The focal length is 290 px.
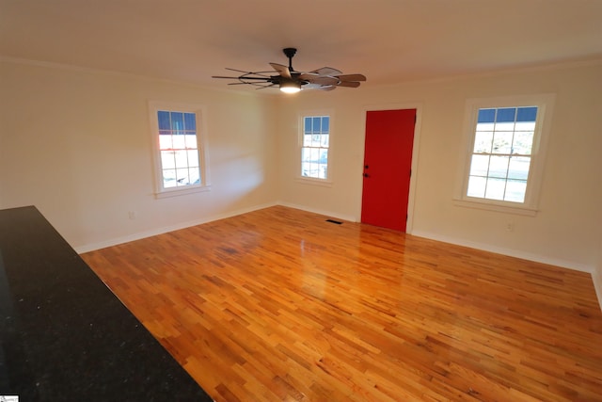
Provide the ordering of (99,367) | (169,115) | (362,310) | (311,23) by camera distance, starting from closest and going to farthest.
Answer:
(99,367)
(311,23)
(362,310)
(169,115)

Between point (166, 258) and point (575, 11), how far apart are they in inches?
181

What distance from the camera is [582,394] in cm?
186

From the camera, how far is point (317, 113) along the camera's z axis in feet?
18.7

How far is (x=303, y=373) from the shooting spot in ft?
6.55

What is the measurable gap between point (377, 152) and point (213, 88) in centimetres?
311

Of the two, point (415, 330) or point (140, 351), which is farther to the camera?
point (415, 330)

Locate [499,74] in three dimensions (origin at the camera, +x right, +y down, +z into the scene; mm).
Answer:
(2602, -1657, 3771)

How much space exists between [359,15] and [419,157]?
303cm

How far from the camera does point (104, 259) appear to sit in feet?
12.3

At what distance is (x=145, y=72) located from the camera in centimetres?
401

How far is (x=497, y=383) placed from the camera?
1938mm

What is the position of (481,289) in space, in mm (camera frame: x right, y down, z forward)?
(1963, 964, 3127)

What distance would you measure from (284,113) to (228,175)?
1.89 meters

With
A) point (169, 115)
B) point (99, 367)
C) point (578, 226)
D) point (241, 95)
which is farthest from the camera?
point (241, 95)

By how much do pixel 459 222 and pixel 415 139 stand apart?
1455 mm

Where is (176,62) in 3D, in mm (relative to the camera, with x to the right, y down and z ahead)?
(-1494, -1657, 3439)

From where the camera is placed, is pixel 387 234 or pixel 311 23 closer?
pixel 311 23

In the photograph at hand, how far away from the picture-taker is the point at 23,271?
4.03 feet

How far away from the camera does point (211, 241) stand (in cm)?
444

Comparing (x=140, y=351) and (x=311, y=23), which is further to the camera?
(x=311, y=23)

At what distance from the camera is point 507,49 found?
2.84 meters

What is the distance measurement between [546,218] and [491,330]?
216 centimetres
